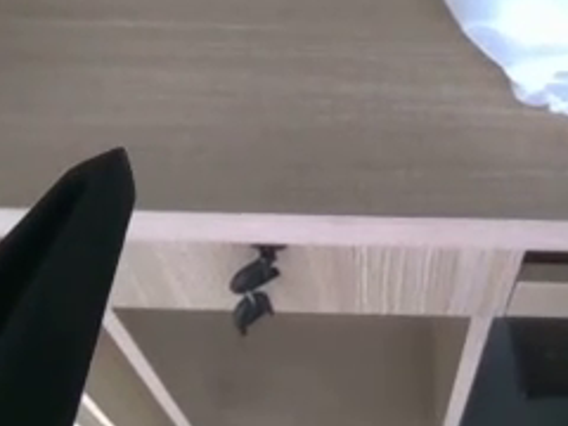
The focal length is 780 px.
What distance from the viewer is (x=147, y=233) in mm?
420

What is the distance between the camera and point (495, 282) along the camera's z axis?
0.479m

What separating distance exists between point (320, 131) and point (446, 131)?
6.8 cm

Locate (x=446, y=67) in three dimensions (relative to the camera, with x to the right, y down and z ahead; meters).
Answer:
(0.092, -0.082, 0.446)

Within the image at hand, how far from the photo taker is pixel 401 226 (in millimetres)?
397

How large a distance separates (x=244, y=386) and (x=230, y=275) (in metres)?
0.524

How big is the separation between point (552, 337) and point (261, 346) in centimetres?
41.7

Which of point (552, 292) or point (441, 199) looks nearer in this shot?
point (441, 199)

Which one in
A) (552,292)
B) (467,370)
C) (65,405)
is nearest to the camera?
(65,405)

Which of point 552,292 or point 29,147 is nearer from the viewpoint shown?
point 29,147

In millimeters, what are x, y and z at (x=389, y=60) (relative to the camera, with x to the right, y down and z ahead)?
(61, -87, 453)

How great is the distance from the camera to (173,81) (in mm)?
454

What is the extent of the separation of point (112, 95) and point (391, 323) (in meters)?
0.640

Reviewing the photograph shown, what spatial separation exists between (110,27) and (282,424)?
60.5 cm

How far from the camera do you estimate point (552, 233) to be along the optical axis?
393mm

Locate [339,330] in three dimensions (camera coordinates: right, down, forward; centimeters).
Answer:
(7.1, 15.1, 101.3)

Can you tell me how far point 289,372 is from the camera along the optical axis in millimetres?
987

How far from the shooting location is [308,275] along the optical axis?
1.590 ft

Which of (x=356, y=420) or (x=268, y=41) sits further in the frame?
(x=356, y=420)

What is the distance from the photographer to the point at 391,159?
413 mm

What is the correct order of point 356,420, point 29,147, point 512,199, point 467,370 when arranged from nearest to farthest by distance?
1. point 512,199
2. point 29,147
3. point 467,370
4. point 356,420

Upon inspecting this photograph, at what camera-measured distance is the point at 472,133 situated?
42.0 centimetres

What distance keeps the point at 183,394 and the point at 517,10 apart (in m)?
0.543
